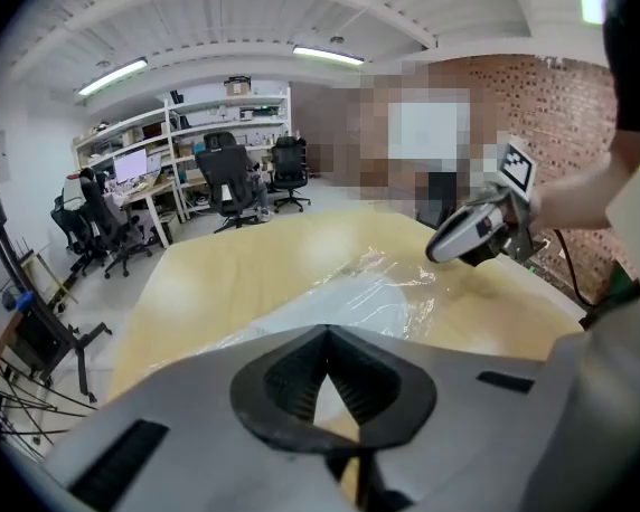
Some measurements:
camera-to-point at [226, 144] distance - 125 centimeters.
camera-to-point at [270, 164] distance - 256 centimeters.
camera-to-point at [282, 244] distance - 33 centimeters.
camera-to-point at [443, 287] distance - 21 centimeters.
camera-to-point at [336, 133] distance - 376 centimeters.
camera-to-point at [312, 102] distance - 402 centimeters.
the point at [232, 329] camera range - 18 centimeters.
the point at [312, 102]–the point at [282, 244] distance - 595 centimeters.
